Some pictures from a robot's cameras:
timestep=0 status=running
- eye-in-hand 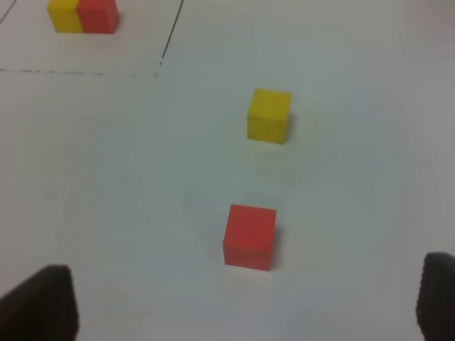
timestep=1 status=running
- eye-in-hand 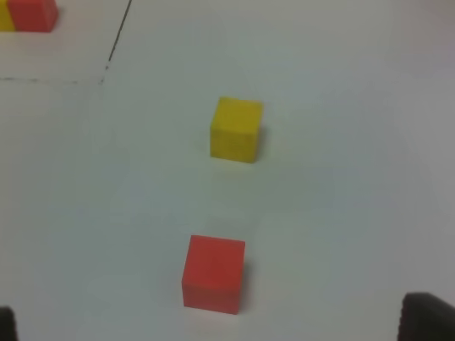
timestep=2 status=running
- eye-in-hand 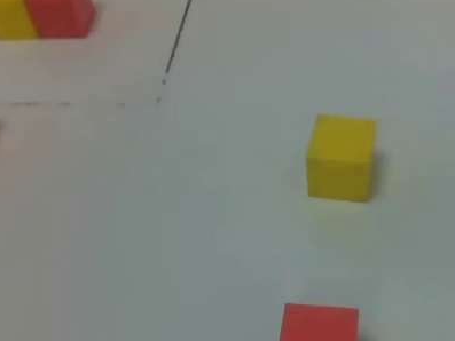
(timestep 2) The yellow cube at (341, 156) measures 4.2 cm across.
